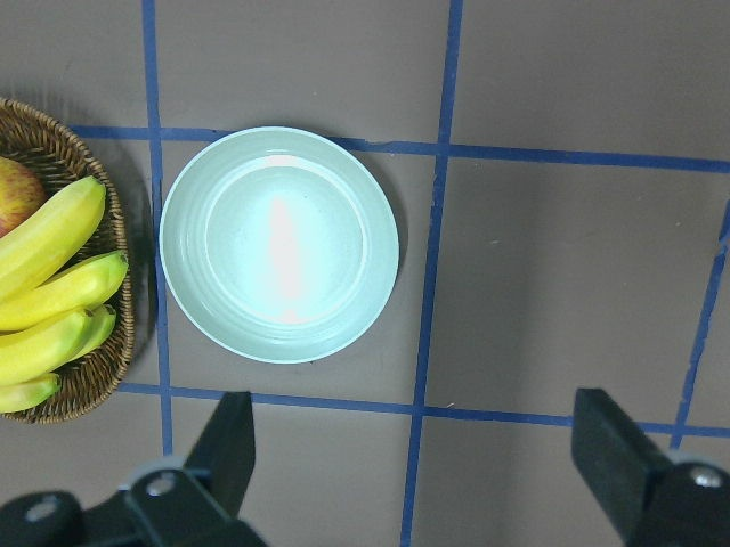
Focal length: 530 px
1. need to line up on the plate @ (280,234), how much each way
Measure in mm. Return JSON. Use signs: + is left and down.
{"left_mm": 97, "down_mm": -10}
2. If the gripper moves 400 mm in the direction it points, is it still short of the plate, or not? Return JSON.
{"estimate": false}
